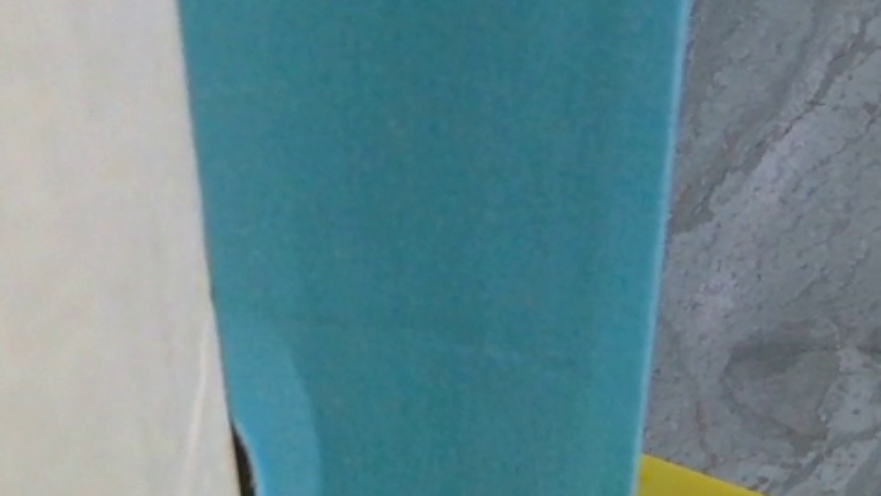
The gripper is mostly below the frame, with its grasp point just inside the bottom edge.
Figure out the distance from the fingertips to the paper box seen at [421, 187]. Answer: ~5.6 centimetres.
